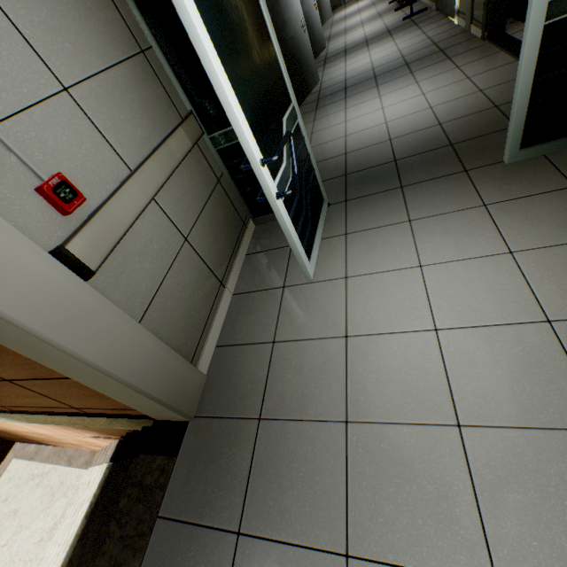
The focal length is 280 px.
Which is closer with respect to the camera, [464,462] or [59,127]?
[464,462]

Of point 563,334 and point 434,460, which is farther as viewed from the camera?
point 563,334

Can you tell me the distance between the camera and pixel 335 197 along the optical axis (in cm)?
285

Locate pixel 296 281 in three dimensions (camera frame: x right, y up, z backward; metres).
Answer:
(0.10, 0.02, -2.27)

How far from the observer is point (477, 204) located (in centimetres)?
208

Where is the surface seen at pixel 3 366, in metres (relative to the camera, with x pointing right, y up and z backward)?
(-1.54, -0.46, -1.57)

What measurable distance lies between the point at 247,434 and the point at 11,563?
445 centimetres

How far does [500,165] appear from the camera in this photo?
2.26 meters

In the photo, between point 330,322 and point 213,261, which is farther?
point 213,261

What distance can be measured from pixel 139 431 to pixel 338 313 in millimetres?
1890

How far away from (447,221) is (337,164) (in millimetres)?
1630

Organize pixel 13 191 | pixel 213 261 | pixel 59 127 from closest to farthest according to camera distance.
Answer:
pixel 13 191 → pixel 59 127 → pixel 213 261

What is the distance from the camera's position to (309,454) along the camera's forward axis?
1.42 meters

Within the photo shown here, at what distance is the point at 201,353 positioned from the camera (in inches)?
78.7

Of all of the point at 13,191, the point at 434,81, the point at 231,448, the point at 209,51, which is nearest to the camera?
the point at 13,191

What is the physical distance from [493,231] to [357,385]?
1373 mm

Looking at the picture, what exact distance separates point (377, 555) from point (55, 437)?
4.19 meters

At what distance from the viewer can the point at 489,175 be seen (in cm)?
223

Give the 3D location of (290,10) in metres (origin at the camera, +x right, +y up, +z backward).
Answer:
(0.11, 4.60, -4.77)

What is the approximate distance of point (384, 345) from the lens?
1640 mm

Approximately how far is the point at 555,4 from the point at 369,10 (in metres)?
11.0

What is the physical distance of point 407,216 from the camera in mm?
2275

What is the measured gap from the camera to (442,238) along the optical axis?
6.54 feet
